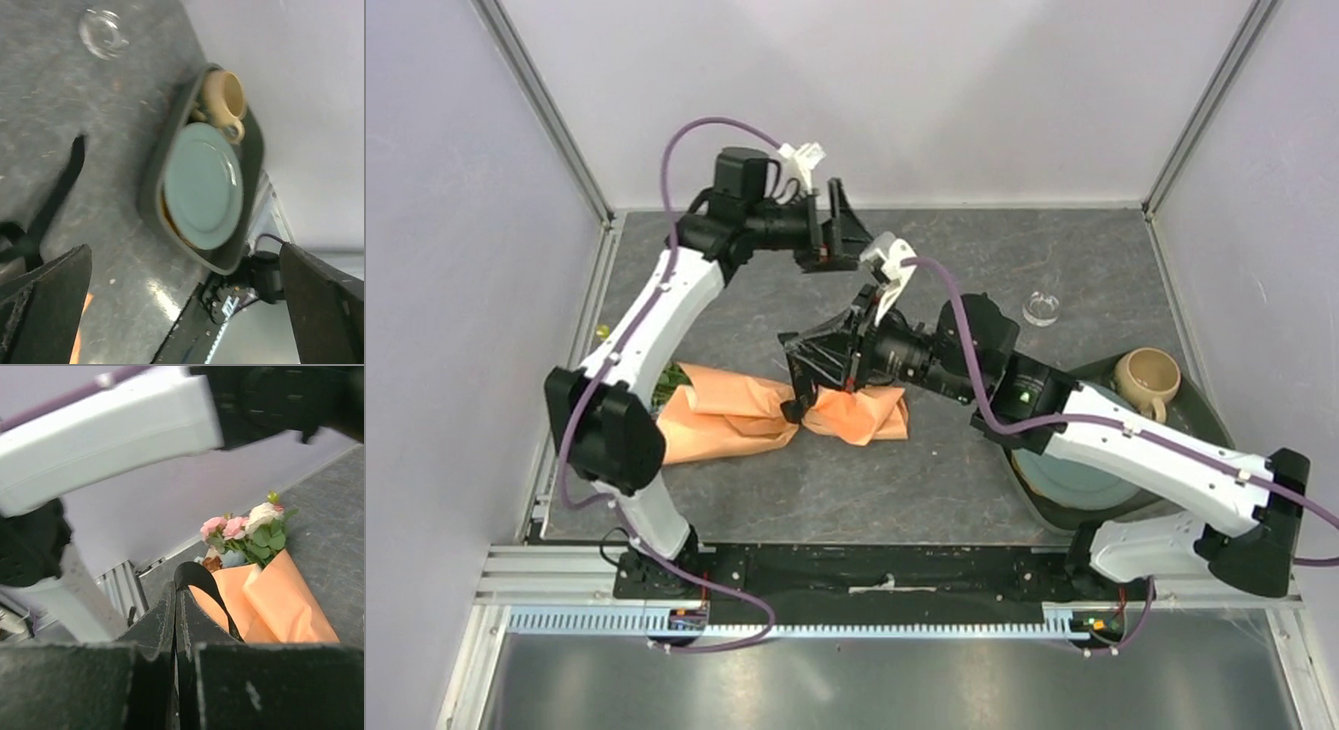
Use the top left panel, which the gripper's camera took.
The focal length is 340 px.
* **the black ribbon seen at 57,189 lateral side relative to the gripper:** left
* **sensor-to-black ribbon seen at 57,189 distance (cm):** 42
